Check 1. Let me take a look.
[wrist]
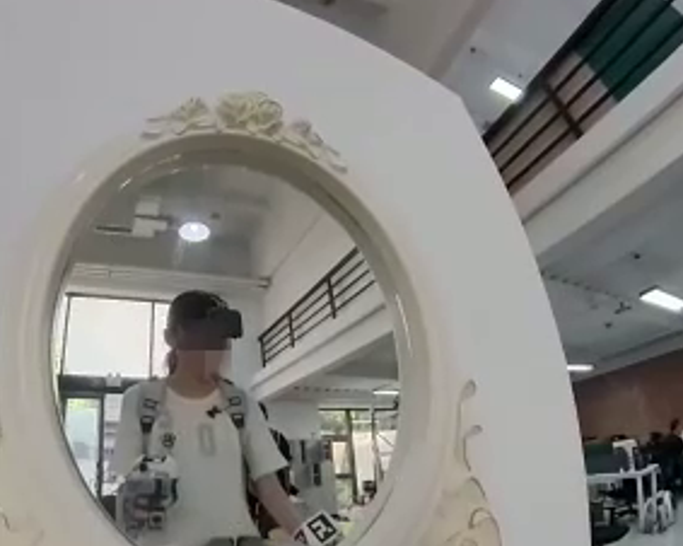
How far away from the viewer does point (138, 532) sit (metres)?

Point (138, 532) sits about 0.236 m away.

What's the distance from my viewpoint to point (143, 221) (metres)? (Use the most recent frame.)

The depth is 0.416 m.

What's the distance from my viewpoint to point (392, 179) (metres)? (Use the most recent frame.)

Somewhere near 0.662 m.

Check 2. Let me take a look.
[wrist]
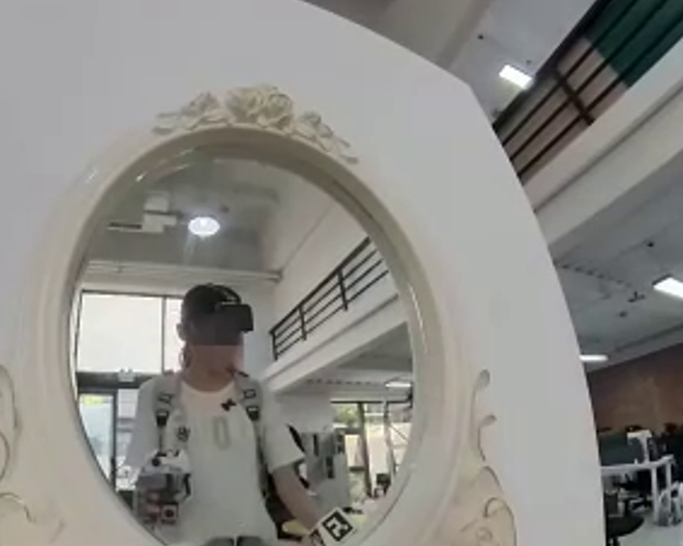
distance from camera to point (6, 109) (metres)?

0.384 m.

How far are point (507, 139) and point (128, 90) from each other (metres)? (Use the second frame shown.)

3.332 m or so.

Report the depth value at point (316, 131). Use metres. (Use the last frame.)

About 0.565 m.

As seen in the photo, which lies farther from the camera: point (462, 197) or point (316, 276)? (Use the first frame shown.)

Point (462, 197) lies farther out.

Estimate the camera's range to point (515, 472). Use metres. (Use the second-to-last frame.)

0.503 m.

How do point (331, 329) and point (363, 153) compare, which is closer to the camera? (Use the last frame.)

It's point (331, 329).

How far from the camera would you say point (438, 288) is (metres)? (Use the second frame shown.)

0.535 m from the camera.

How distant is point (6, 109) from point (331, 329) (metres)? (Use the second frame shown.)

That's roughly 0.569 m.

